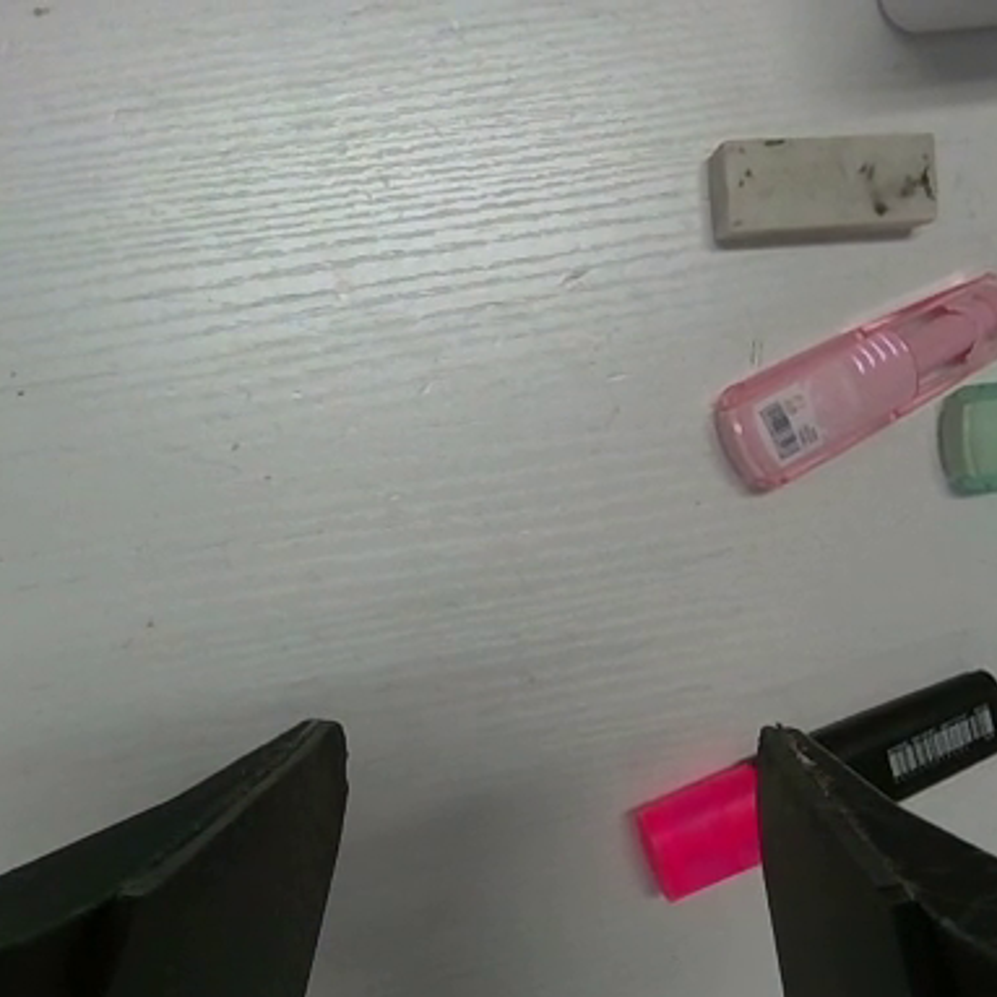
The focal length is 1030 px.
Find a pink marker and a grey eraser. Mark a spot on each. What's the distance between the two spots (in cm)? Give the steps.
Pink marker: pixel (868, 386), depth ≈ 24.9 cm
Grey eraser: pixel (821, 188), depth ≈ 24.0 cm
Gap in the image plane ≈ 4.7 cm
Depth gap = 24.9 − 24.0 = 0.9 cm
Distance = √(gap in the image plane² + depth gap²) = √(4.7² + 0.9²) = 4.8 cm
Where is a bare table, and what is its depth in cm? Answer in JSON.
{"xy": [160, 391], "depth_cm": 22.7}
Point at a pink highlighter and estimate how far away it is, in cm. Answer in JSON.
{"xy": [704, 831], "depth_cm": 25.8}
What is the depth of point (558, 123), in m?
0.236
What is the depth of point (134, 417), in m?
0.227
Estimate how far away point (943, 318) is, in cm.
25.5
